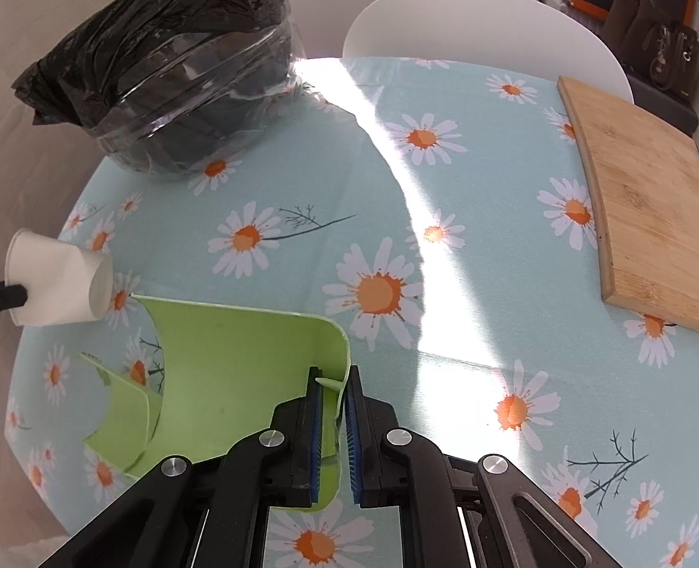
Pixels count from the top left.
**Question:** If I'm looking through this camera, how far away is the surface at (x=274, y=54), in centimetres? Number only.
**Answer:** 20.3

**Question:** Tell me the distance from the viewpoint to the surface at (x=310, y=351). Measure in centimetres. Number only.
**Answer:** 12.0

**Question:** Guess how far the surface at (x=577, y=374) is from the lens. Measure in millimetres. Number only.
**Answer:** 144

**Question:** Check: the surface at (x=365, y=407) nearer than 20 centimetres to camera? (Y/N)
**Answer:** Y

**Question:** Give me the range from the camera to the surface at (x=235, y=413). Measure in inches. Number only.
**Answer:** 5.1

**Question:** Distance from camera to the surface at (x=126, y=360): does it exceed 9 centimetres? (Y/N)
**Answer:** Y

